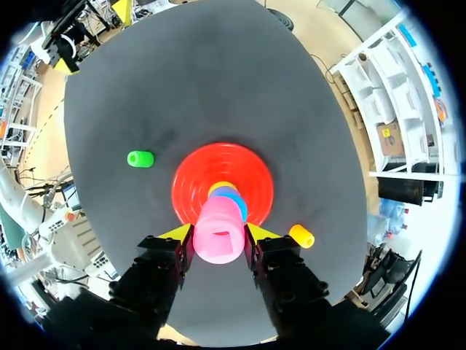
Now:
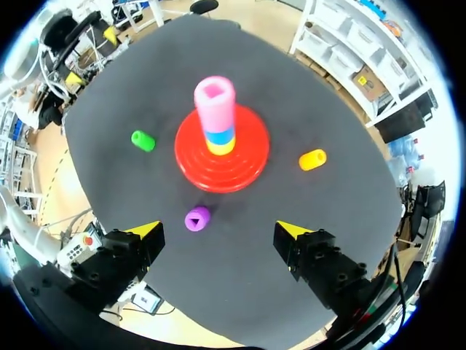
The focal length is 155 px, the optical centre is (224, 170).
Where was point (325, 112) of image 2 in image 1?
[339, 185]
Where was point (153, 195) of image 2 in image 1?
[142, 212]
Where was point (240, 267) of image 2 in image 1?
[204, 290]
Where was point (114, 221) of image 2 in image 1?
[100, 217]
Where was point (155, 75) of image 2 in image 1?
[177, 67]
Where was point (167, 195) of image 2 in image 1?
[156, 218]
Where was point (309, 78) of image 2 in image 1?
[343, 140]
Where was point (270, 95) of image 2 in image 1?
[296, 150]
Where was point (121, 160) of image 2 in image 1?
[115, 162]
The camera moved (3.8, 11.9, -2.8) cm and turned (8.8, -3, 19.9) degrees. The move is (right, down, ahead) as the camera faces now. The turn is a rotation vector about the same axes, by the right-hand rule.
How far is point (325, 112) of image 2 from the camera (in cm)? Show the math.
Same point in image 1: (339, 185)
Lens distortion: too large to triangulate
Depth ≈ 29.2 cm
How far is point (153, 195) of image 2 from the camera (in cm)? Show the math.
Same point in image 1: (142, 212)
Lens distortion: too large to triangulate
Depth ≈ 27.7 cm
